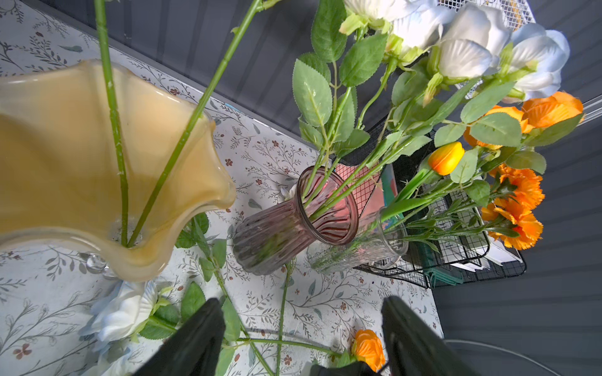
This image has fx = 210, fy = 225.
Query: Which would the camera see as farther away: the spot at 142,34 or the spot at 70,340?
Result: the spot at 142,34
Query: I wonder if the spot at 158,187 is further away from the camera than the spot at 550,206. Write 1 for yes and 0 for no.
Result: 0
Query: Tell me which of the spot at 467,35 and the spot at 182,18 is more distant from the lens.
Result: the spot at 182,18
